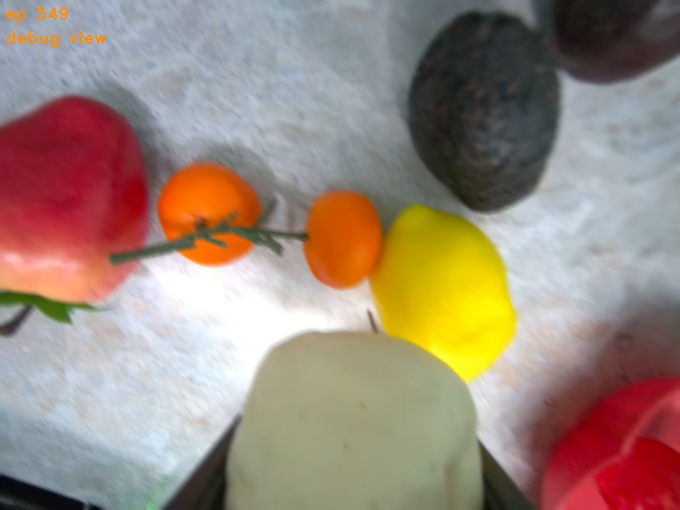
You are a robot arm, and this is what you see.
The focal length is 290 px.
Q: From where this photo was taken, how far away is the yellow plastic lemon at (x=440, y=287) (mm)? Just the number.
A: 113
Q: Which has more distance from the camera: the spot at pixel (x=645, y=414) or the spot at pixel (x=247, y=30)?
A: spot at pixel (x=645, y=414)
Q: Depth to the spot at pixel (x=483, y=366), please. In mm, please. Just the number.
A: 126
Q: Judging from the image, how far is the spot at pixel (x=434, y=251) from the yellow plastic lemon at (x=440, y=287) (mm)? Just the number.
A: 14
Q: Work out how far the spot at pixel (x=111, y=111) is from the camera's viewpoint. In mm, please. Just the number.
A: 119
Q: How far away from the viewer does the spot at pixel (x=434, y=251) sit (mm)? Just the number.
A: 115
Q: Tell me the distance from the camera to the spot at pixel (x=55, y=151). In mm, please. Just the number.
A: 103
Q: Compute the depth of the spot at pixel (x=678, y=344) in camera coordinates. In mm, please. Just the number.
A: 222
